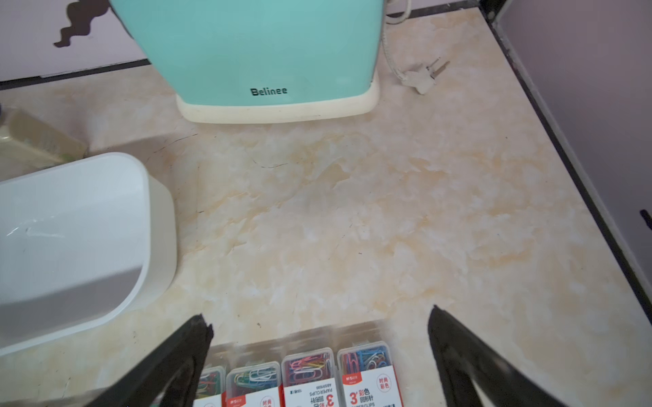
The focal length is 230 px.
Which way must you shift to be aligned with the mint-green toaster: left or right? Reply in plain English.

Left, judging by the image.

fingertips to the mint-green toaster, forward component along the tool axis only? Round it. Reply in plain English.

Close to 9 inches.

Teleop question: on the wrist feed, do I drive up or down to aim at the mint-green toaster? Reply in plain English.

Go up to aim at the mint-green toaster.

